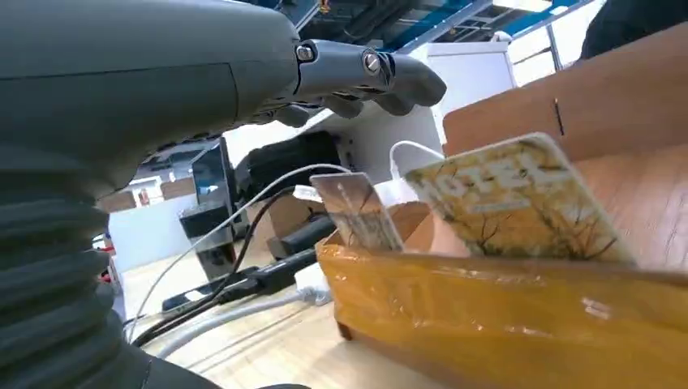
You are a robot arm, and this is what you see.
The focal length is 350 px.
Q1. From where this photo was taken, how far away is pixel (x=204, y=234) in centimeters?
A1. Pixel (x=204, y=234) sits about 63.6 cm away.

